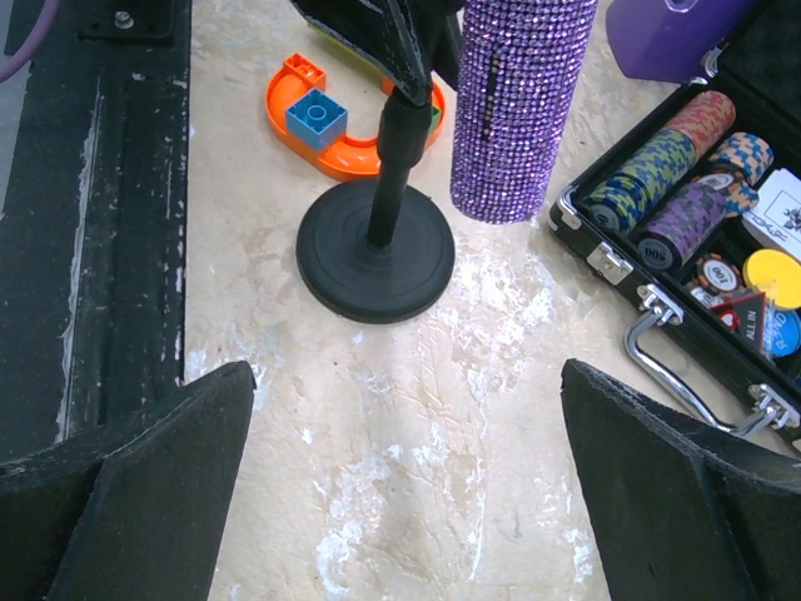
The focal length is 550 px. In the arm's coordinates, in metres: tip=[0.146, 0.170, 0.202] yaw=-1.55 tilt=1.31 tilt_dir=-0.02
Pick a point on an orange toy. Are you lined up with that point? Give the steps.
Orange toy: pixel (347, 159)
Where the gripper would land if lowered straight down: (360, 506)
Offset right in the image ≈ -0.021 m
Offset up in the image ≈ 0.236 m
Image right, in the arm's axes = (cos(yaw), sin(yaw)) = (cos(-1.55), sin(-1.55)) = (0.021, -1.000)
Image up, in the arm's axes = (-sin(yaw), cos(yaw)) = (1.000, 0.021)
Move = offset right × image right + offset up × image up = -0.021 × (0.021, -1.000) + 0.236 × (1.000, 0.021) = (0.236, 0.026) m
Goal = tip + move = (0.146, 0.170) + (0.236, 0.026) = (0.382, 0.196) m
Length of the move = √(0.236² + 0.026²) = 0.237 m
Lined up (within 0.02 m)? 0.237 ≥ 0.02, so no
